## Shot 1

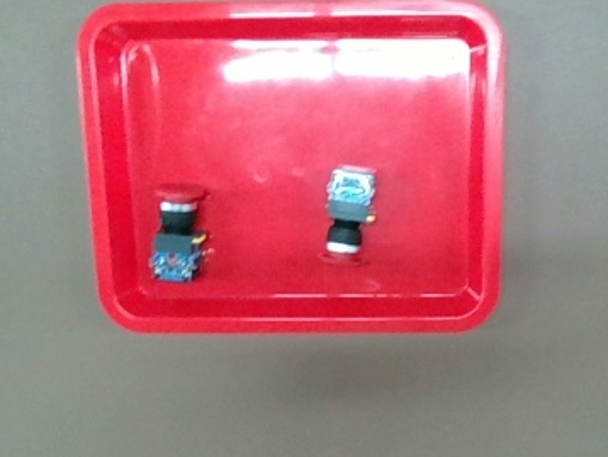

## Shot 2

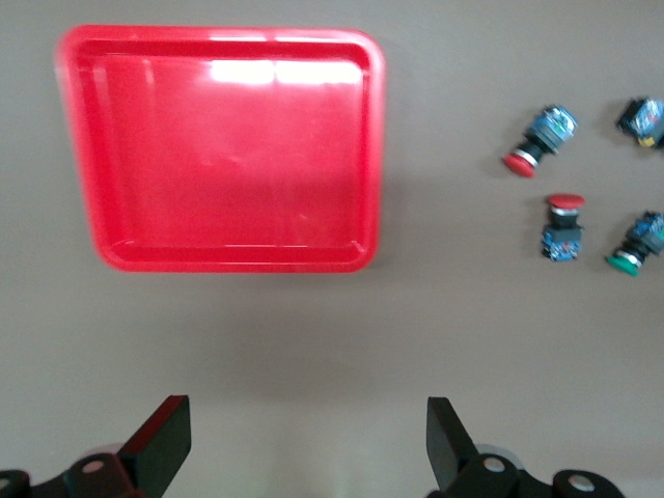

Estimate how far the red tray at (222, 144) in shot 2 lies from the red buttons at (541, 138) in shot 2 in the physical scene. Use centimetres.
Around 35.9 cm.
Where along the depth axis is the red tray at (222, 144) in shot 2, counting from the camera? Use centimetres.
Depth: 46.2 cm.
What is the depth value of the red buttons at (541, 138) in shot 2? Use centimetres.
44.4 cm.
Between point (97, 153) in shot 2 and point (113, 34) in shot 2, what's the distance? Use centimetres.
Looks like 12.4 cm.
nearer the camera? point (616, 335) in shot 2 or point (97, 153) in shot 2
Point (97, 153) in shot 2 is in front.
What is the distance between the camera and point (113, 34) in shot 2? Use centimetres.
39.7 cm.
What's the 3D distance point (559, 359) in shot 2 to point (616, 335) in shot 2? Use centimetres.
Around 8.4 cm, point to point.
